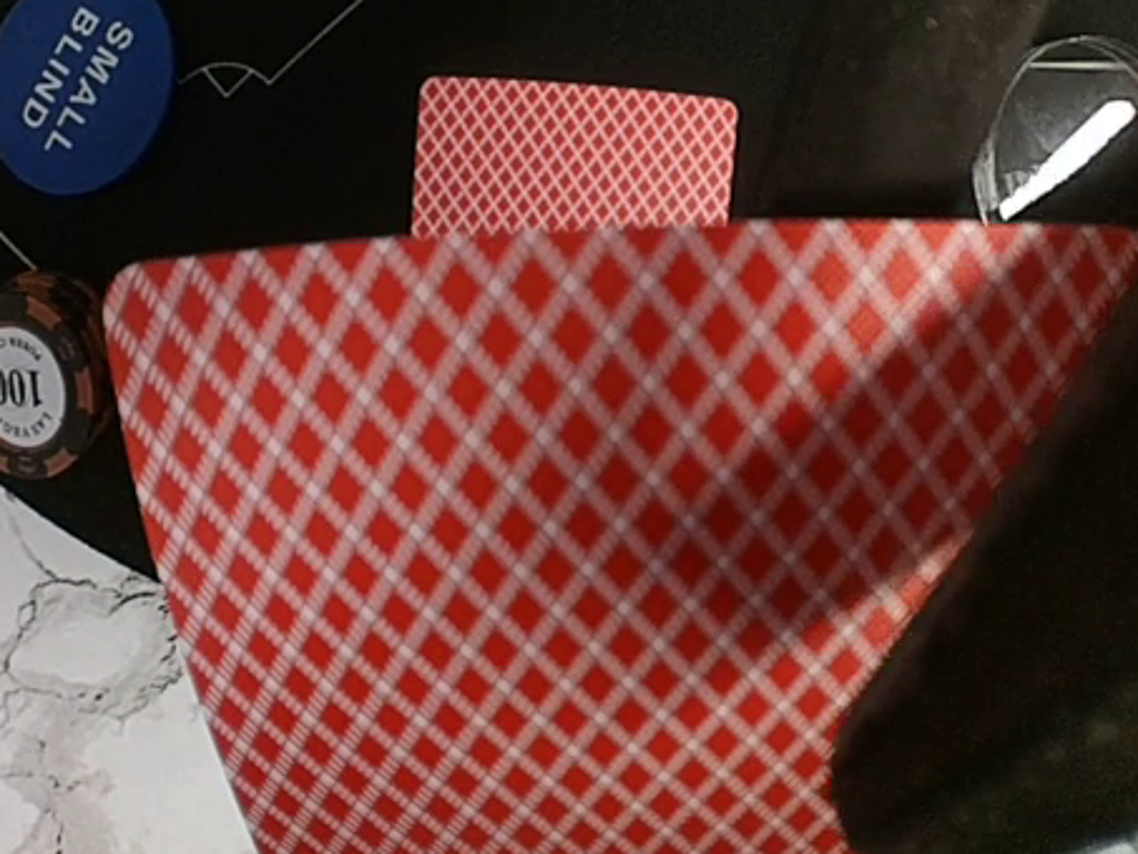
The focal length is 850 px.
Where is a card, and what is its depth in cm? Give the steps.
Pixel: (518, 156)
Opposite edges: (418, 158), (732, 158)
Size in the image = 732 − 418 = 314 px
True size ≈ 6.3 cm
Distance = focal length × true size / size in the image = 850 × 6.3 / 314 = 17.1 cm
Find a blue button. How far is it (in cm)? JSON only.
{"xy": [84, 51], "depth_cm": 13.5}
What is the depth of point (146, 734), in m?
0.187
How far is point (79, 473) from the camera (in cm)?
16.3
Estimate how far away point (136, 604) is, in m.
0.176
